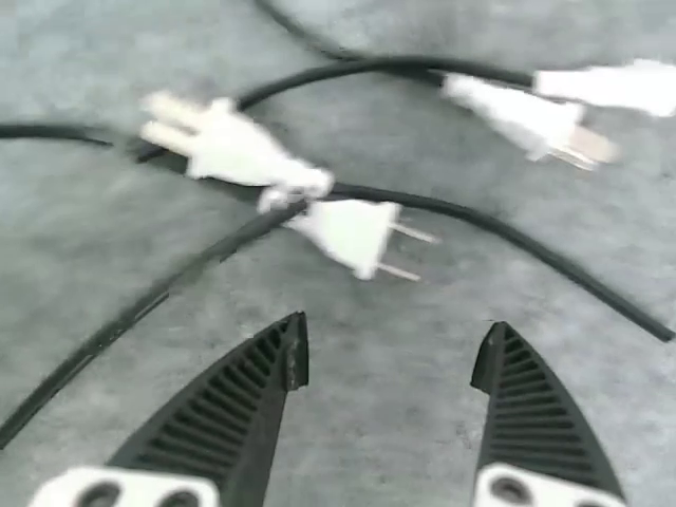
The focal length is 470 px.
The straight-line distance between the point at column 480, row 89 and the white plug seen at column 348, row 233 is 0.063m.
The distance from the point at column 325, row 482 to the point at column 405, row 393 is 0.038m.
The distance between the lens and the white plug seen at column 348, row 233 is 0.140m.
